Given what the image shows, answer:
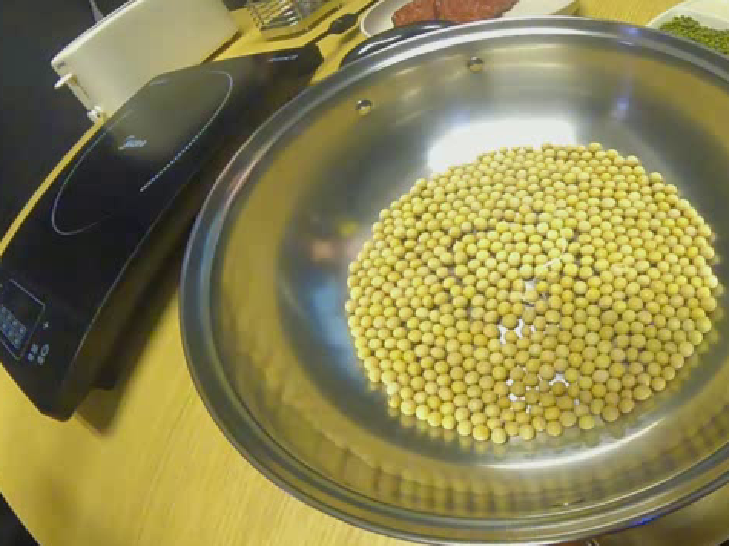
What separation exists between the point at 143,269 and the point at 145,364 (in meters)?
0.07

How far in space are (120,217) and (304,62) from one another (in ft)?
0.63

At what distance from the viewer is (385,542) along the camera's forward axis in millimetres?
184

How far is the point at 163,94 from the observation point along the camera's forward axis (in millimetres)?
455

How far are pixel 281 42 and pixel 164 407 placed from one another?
0.50 m

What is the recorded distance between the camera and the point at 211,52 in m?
0.62

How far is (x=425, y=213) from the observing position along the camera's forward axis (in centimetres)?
22.5

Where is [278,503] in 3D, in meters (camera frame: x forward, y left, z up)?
(0.216, 0.050, -0.123)

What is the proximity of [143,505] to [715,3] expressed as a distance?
63.3 centimetres

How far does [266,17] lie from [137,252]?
0.43 metres

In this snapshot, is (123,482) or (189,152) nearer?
(123,482)

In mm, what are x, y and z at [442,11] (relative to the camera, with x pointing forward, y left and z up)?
(405, -50, 281)

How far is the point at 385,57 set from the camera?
0.731ft

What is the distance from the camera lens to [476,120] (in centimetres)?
23.0

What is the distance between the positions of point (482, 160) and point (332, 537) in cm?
21.2

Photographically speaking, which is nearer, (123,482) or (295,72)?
(123,482)

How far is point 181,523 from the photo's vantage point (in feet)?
0.76

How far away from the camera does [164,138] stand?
14.84 inches

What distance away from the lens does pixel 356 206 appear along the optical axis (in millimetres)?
236

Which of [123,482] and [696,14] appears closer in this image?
[123,482]

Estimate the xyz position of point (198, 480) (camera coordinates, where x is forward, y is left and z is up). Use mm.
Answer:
(244, 101, -123)
